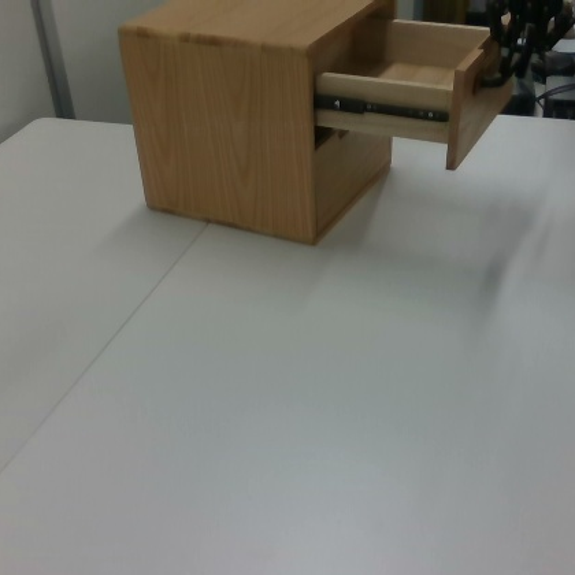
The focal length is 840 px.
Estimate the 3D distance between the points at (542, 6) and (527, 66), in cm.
8.6
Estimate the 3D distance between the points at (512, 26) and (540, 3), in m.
0.047
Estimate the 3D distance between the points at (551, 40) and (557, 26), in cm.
2.2
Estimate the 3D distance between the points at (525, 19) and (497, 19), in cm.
3.9
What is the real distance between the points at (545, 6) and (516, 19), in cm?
4.2
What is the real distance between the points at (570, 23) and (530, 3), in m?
0.074
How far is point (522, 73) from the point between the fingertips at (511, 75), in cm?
1.7
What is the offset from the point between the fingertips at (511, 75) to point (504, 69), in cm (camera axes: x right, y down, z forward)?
-1.4, -0.7, -1.2
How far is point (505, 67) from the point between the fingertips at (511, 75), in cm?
2.2
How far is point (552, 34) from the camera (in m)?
1.231
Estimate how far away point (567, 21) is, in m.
1.221
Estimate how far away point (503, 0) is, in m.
1.208
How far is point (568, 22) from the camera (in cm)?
122.2
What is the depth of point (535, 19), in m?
1.217
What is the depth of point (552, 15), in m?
1.217
